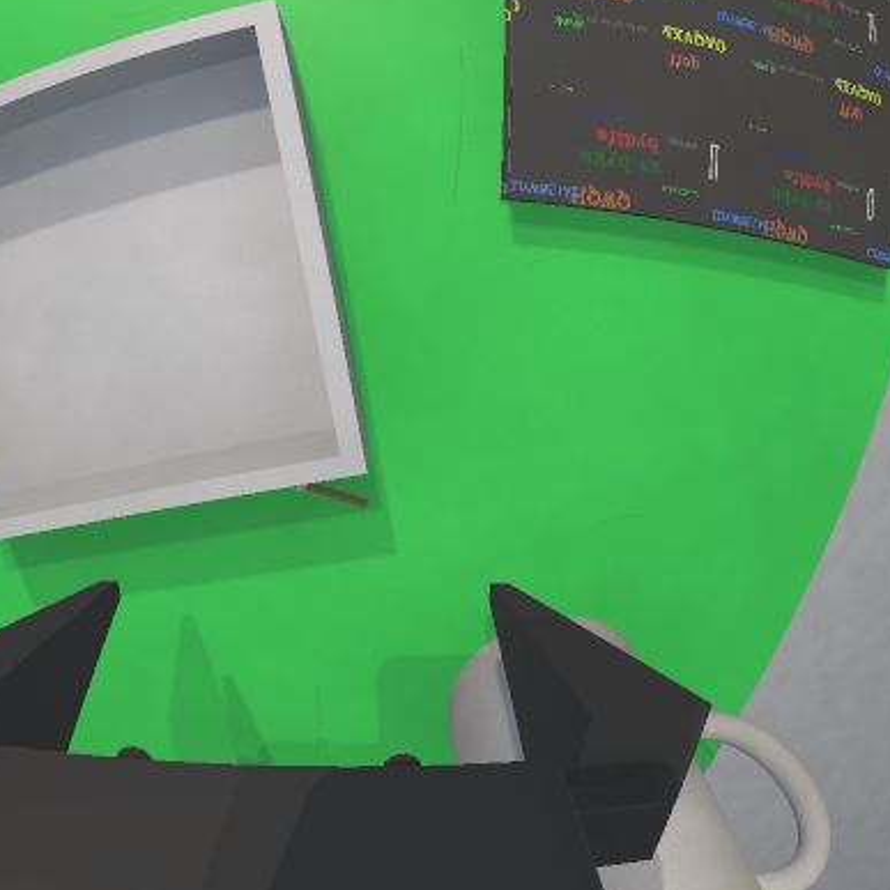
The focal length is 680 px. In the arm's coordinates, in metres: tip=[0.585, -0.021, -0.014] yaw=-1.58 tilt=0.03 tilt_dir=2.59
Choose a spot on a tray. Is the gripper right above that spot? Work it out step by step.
Tray: at (111, 284)
Going straight down, the gripper lands at: (313, 509)
Error right in the image ≈ -0.053 m
Error up in the image ≈ 0.067 m
Image right, in the arm's axes = (cos(yaw), sin(yaw)) = (cos(-1.58), sin(-1.58)) = (-0.009, -1.000)
Image up, in the arm's axes = (-sin(yaw), cos(yaw)) = (1.000, -0.009)
Move = error right * image right + error up * image up = -0.053 * (-0.009, -1.000) + 0.067 * (1.000, -0.009) = (0.067, 0.052) m
Target = tip + move = (0.585, -0.021) + (0.067, 0.052) = (0.652, 0.031) m
Distance to move = sqrt(0.067^2 + 0.052^2) = 0.085 m
Lined up (within 0.02 m)? 0.085 >= 0.02, so no
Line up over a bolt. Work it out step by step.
Bolt: at (334, 493)
Going straight down, the gripper lands at: (313, 509)
Error right in the image ≈ 0.006 m
Error up in the image ≈ 0.007 m
Image right, in the arm's axes = (cos(yaw), sin(yaw)) = (cos(-1.58), sin(-1.58)) = (-0.009, -1.000)
Image up, in the arm's axes = (-sin(yaw), cos(yaw)) = (1.000, -0.009)
Move = error right * image right + error up * image up = 0.006 * (-0.009, -1.000) + 0.007 * (1.000, -0.009) = (0.007, -0.006) m
Target = tip + move = (0.585, -0.021) + (0.007, -0.006) = (0.592, -0.027) m
Distance to move = sqrt(0.007^2 + (-0.006)^2) = 0.009 m
Lined up already (within 0.02 m)? 0.009 < 0.02, so yes
